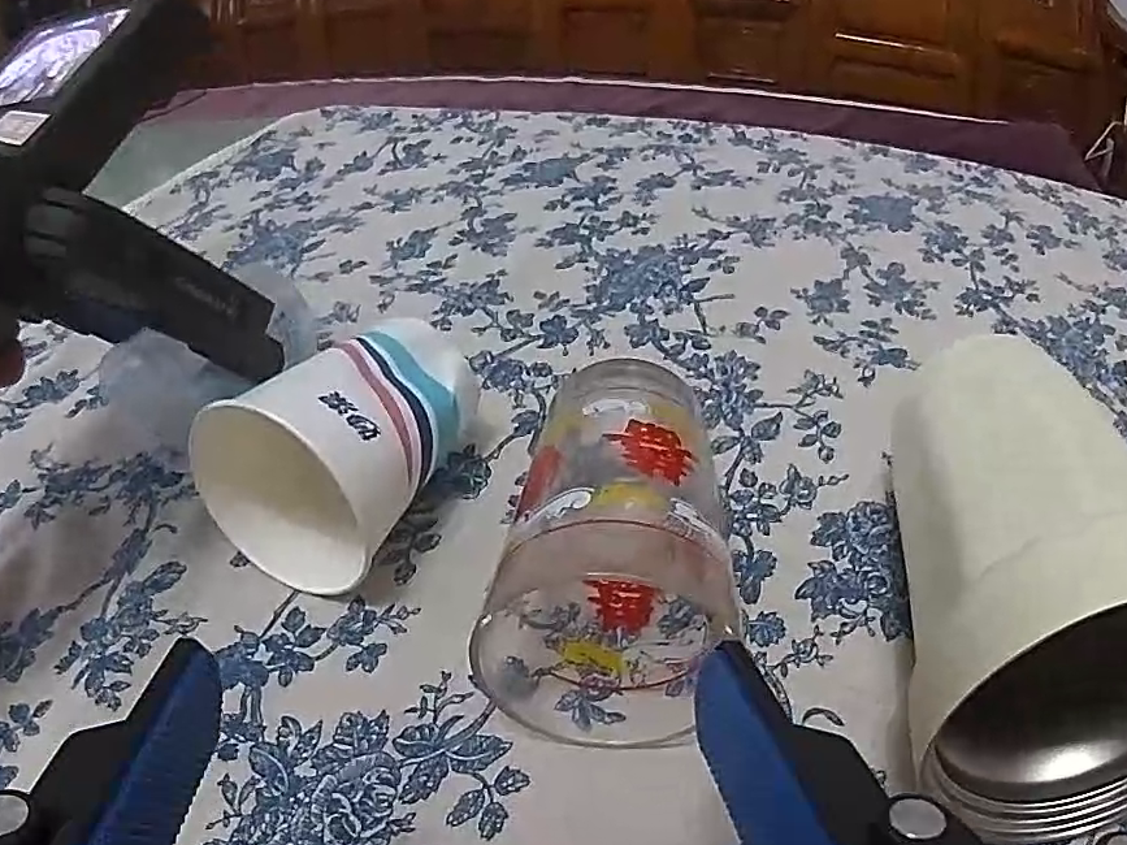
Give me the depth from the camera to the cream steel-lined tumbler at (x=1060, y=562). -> Estimated at 12.6 cm.
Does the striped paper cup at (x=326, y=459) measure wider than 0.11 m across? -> no
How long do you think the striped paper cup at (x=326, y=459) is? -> It's about 10.2 cm long.
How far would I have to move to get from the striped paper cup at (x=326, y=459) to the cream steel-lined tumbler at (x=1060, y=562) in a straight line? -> Estimated: 18.4 cm.
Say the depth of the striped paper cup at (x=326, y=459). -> Approximately 22.1 cm.
